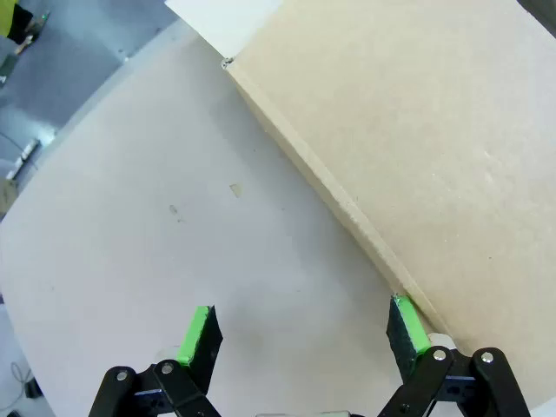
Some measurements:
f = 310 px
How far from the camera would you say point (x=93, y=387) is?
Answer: 26.7 cm.
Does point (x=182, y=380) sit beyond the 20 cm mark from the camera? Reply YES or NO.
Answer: NO.
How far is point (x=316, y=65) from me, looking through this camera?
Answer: 13.4 cm.
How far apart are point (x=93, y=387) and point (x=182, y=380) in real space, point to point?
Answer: 28.1 cm.
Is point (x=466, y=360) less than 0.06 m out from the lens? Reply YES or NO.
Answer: NO.
